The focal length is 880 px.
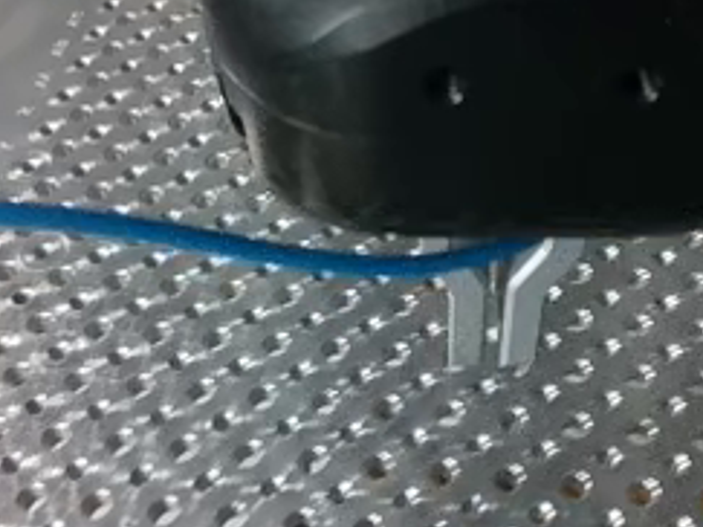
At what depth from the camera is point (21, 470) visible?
27.3cm

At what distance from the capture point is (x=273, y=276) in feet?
1.019

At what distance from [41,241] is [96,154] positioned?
44 millimetres

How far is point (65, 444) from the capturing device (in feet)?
0.908

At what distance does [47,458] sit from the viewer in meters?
0.274

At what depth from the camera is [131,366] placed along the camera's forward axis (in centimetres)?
29.2

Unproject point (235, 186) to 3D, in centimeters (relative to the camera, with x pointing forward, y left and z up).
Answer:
(34.3, 4.4, 2.9)

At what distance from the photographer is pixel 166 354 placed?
29.4cm

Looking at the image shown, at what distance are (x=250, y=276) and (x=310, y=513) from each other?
0.296 ft

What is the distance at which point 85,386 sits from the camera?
289 millimetres

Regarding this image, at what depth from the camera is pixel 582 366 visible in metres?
0.281

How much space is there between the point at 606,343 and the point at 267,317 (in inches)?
4.49

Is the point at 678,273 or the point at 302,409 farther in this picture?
the point at 678,273

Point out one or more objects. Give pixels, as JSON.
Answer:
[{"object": "blue cable", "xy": [137, 233]}]

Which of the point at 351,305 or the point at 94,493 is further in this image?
the point at 351,305

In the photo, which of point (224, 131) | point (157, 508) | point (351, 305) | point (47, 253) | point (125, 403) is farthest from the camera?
point (224, 131)

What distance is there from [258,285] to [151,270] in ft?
0.127

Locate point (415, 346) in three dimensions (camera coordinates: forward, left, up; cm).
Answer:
(29.0, -2.1, -2.7)
